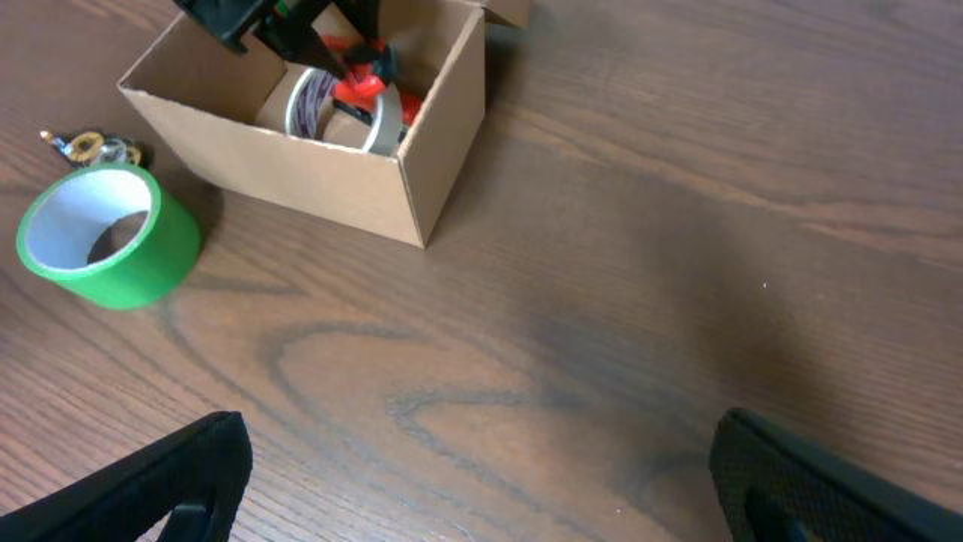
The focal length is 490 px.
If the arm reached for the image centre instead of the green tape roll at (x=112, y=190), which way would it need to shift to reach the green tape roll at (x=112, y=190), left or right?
Left.
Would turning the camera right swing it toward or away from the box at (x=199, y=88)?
Away from.
